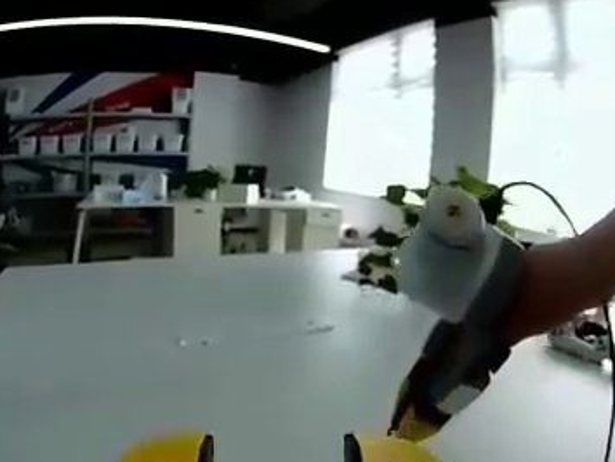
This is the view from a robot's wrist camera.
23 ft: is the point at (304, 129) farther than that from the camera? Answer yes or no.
No.
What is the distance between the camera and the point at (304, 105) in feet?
18.2
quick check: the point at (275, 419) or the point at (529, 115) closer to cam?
point at (275, 419)
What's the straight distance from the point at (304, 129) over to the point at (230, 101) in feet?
5.2
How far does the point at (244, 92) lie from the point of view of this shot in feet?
20.3
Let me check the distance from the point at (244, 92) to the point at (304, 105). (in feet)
4.4
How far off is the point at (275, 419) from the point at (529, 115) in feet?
9.6
